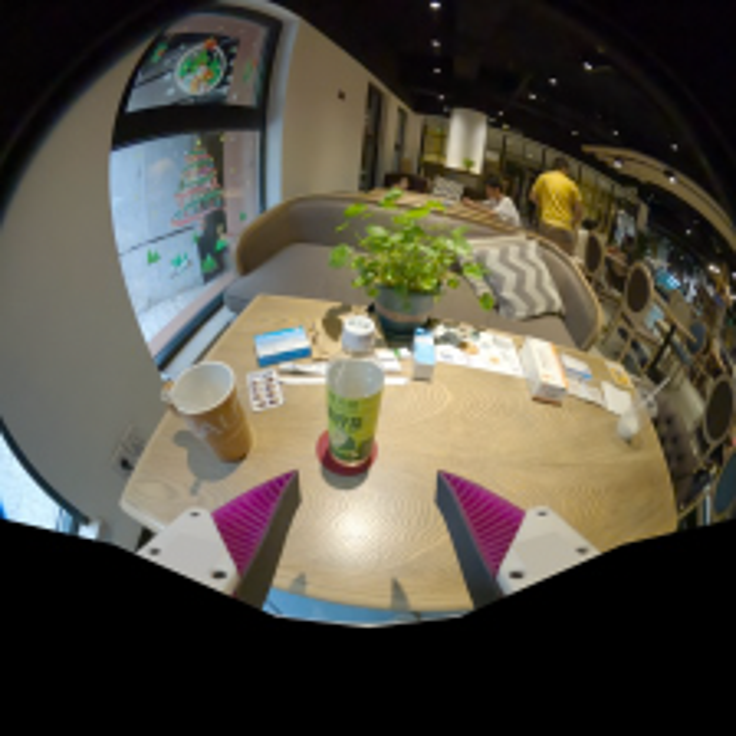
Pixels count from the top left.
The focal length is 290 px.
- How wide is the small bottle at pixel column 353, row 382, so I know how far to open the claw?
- 56 mm
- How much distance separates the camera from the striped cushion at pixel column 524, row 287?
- 1196 mm
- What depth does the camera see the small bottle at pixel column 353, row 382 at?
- 272 mm
